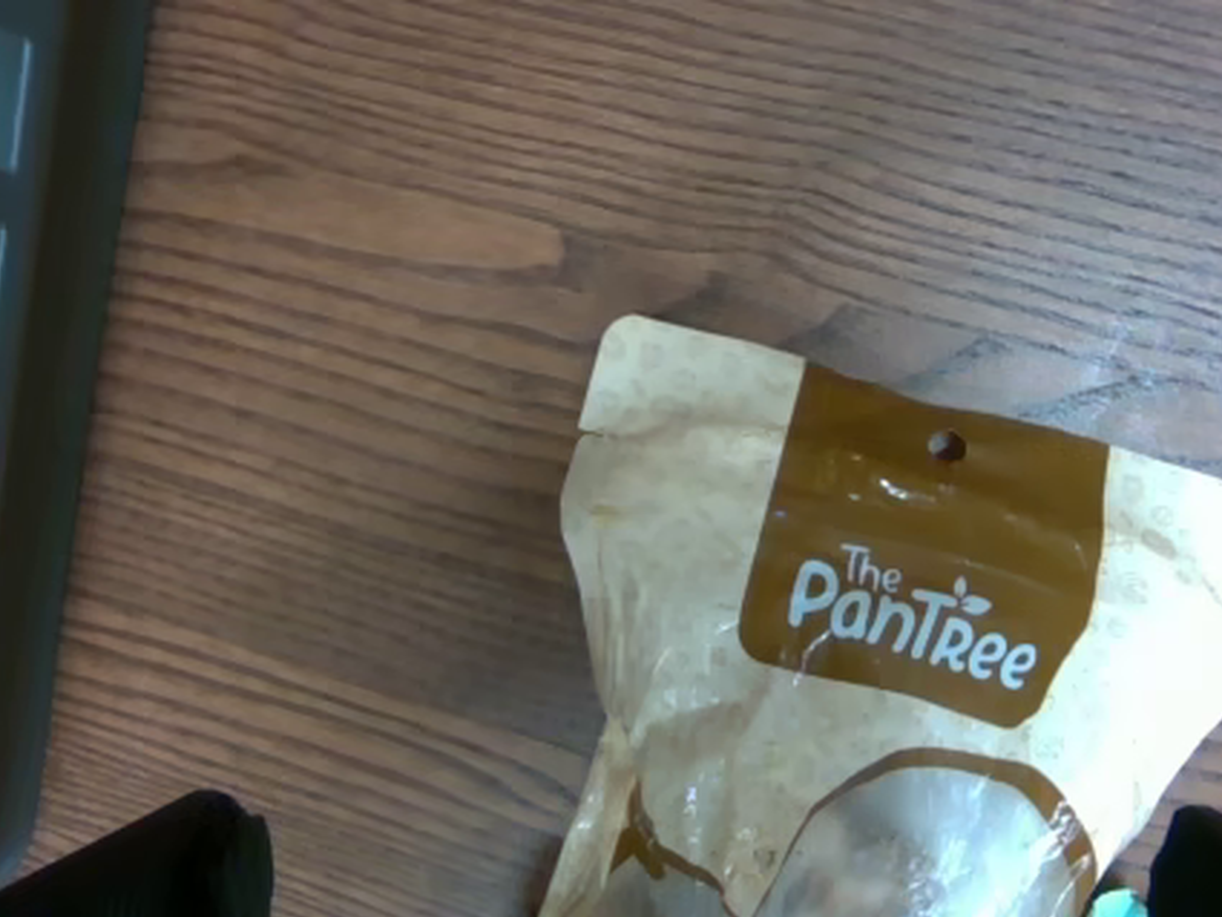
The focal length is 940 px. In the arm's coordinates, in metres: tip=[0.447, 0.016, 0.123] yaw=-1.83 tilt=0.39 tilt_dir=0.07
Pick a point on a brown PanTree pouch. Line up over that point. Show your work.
Brown PanTree pouch: pixel (930, 602)
Where the gripper would land: (755, 654)
Offset right in the picture ≈ 0.034 m
Offset up in the picture ≈ 0.010 m
Picture right, in the arm's axes = (cos(yaw), sin(yaw)) = (cos(-1.83), sin(-1.83)) = (-0.256, -0.967)
Picture up, in the arm's axes = (-sin(yaw), cos(yaw)) = (0.967, -0.256)
Move = offset right × picture right + offset up × picture up = 0.034 × (-0.256, -0.967) + 0.010 × (0.967, -0.256) = (0.001, -0.035) m
Target = tip + move = (0.447, 0.016) + (0.001, -0.035) = (0.448, -0.019) m
Length of the move = √(0.001² + (-0.035)²) = 0.035 m
Already lined up (within 0.02 m)? 0.035 ≥ 0.02, so no
